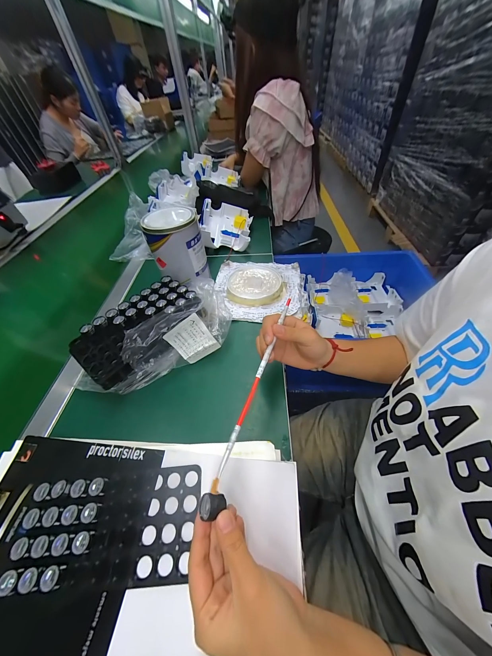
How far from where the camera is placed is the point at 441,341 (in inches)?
10.17

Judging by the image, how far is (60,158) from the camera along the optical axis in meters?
1.505

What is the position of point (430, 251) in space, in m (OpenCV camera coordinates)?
(1.149, -0.479, 1.423)

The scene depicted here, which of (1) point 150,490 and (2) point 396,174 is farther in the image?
(2) point 396,174

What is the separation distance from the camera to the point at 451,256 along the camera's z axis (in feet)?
4.513

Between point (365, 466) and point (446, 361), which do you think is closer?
point (446, 361)

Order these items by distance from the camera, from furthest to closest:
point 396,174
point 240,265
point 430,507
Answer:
point 396,174 > point 240,265 > point 430,507

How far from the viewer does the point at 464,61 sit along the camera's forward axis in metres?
1.147

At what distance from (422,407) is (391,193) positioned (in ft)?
7.084

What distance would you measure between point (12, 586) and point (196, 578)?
194 millimetres

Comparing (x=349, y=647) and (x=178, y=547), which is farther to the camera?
(x=178, y=547)

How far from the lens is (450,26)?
49.11 inches

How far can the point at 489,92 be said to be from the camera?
40.25 inches

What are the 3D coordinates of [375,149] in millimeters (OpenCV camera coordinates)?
(1171, -1616, 2068)

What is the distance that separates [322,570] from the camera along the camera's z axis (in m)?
0.363

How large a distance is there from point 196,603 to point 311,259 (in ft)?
2.861

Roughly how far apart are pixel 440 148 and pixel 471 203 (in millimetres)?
448

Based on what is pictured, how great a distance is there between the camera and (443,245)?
4.397 feet

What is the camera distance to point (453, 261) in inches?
54.60

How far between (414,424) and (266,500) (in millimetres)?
189

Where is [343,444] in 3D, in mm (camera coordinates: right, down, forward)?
(186, 221, 435)

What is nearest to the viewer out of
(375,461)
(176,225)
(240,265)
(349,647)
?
(349,647)

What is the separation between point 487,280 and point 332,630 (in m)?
0.335
